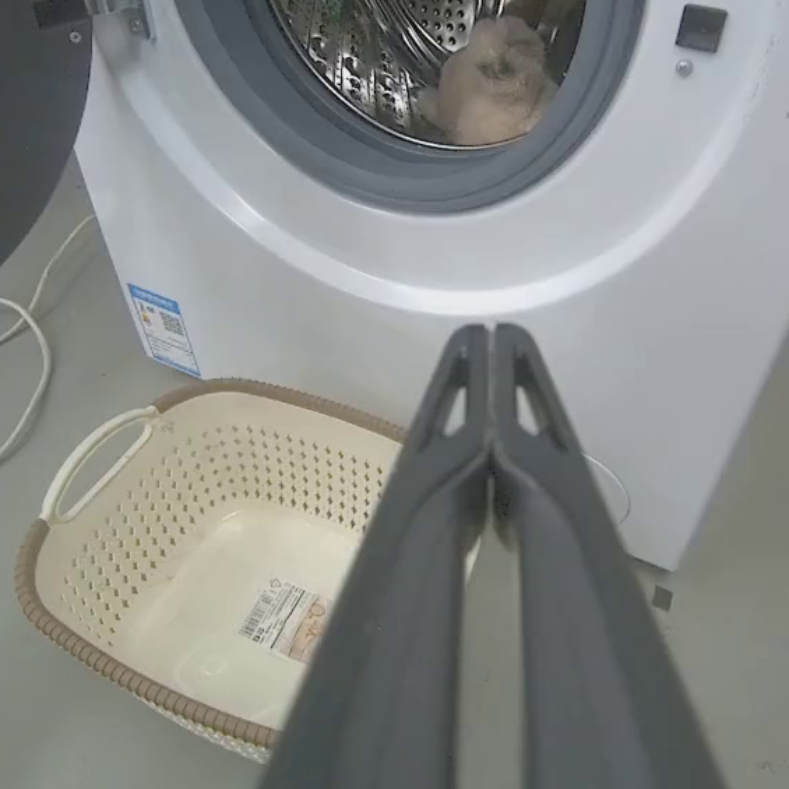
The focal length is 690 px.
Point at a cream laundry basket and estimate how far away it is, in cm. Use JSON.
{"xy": [182, 571], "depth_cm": 61.3}
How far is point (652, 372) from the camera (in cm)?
48.4
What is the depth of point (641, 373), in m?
0.488
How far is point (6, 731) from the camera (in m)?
0.514
